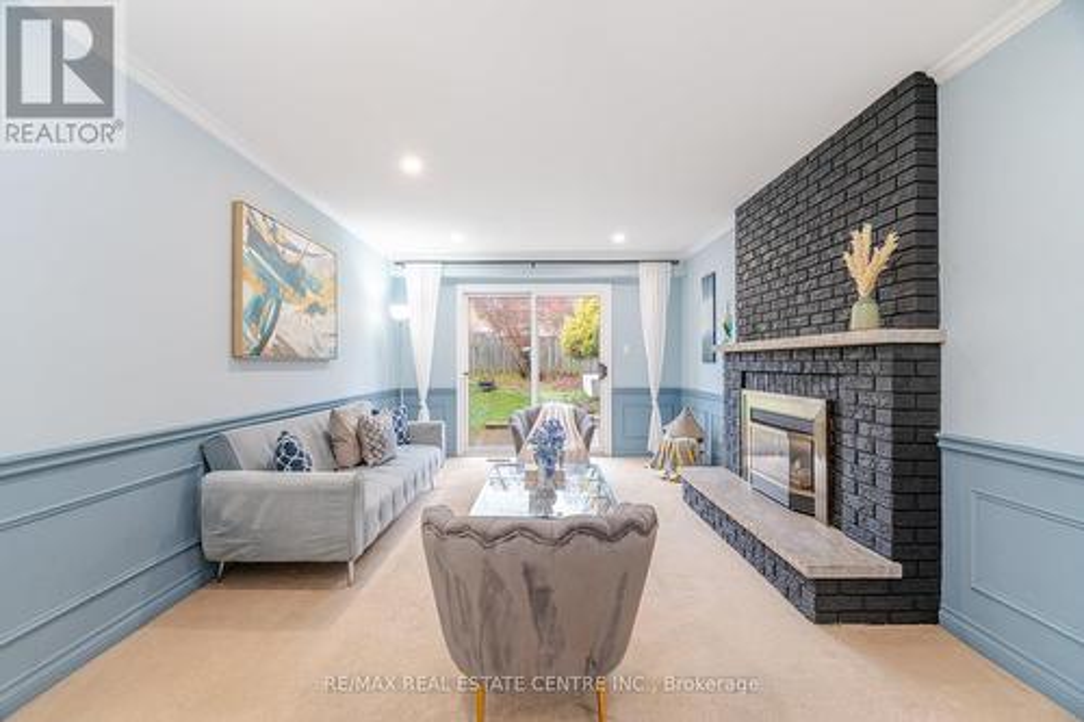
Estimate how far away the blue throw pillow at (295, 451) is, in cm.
326.4
